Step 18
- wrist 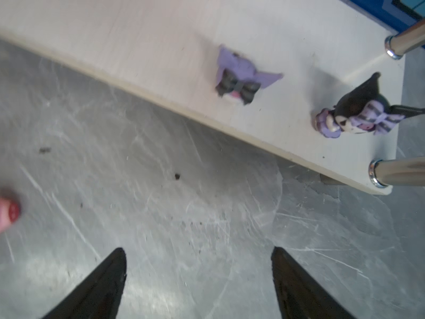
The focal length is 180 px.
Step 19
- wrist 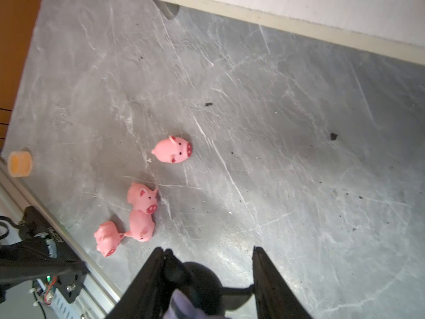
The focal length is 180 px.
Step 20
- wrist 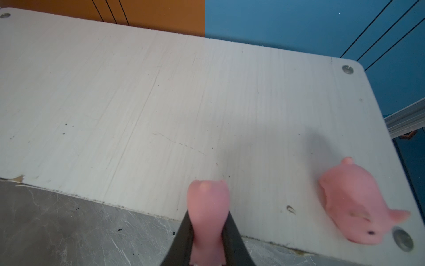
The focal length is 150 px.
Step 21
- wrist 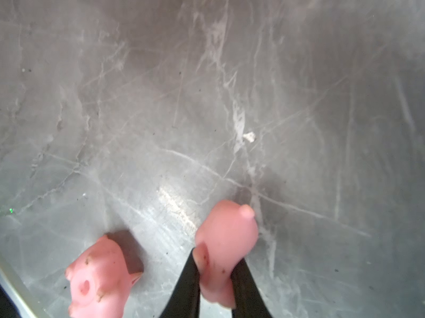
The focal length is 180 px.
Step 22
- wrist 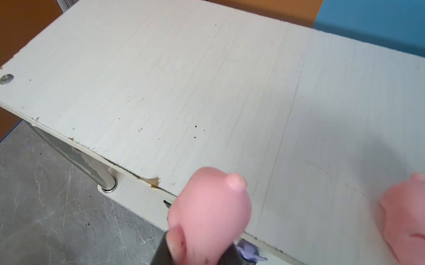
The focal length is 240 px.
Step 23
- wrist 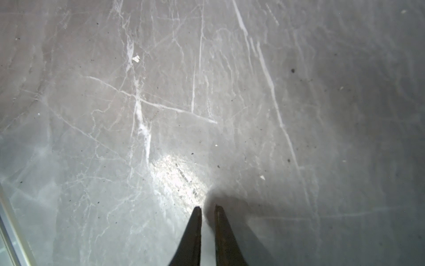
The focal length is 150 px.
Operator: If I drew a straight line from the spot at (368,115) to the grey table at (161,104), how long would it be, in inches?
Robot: approx. 5.4 inches
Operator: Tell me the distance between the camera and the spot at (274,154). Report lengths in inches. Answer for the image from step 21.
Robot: approx. 4.5 inches
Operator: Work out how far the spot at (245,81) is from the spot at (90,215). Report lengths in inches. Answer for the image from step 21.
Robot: approx. 5.6 inches
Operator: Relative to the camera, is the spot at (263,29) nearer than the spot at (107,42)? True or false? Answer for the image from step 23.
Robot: true
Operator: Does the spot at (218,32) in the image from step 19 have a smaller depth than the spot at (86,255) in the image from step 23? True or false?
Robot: false
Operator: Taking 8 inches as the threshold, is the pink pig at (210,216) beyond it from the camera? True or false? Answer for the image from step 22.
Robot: false
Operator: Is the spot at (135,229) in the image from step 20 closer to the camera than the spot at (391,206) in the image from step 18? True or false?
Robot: false
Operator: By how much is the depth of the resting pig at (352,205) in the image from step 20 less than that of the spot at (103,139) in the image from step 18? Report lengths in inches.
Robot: 4.0 inches
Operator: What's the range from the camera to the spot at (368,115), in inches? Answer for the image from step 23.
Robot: approx. 3.4 inches
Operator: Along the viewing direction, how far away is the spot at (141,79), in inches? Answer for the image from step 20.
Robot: approx. 6.5 inches
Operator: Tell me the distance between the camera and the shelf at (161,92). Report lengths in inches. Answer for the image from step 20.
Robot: approx. 6.2 inches
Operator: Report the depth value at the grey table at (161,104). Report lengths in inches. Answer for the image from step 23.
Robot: approx. 4.8 inches
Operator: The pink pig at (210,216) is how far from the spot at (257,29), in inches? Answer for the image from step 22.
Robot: approx. 8.0 inches
